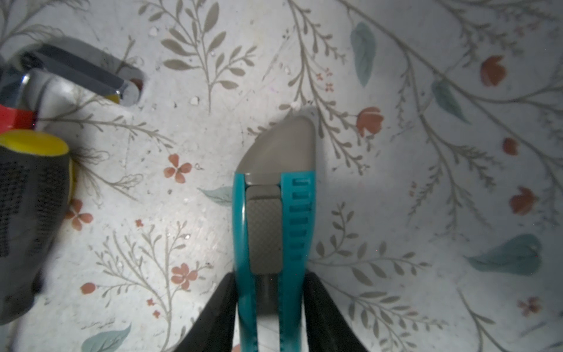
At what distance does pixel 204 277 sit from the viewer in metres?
0.097

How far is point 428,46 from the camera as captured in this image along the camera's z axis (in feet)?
0.267

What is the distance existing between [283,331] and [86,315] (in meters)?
0.103

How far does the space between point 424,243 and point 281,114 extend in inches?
3.43

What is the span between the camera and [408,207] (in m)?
0.090

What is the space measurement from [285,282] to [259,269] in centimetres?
1.2

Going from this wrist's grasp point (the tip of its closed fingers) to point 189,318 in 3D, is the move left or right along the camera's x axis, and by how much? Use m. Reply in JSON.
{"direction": "left", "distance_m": 0.040}

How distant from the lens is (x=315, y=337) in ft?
0.255

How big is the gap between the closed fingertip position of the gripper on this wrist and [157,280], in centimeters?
5.6

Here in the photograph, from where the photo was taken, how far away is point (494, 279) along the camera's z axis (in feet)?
0.305

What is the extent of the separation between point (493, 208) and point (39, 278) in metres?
0.222

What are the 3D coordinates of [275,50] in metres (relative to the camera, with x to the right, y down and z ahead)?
(0.002, -0.048, 0.083)

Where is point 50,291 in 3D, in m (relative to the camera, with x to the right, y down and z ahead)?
(-0.113, 0.058, 0.101)

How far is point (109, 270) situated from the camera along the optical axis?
9.8cm

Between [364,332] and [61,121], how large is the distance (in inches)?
6.81

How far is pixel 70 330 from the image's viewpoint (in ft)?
0.339

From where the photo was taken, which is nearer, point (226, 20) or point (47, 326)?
point (226, 20)

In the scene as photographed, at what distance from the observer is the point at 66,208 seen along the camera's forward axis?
87mm

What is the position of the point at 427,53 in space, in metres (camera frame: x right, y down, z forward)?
(0.065, -0.046, 0.082)

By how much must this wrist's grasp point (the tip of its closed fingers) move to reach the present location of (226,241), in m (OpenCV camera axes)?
(-0.021, -0.019, 0.000)

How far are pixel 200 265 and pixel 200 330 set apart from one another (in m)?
0.038

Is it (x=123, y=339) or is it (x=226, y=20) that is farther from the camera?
(x=123, y=339)

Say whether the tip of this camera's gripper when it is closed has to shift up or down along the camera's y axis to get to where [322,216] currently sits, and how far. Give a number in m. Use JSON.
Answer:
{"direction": "up", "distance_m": 0.031}

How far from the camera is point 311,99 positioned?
0.085 m
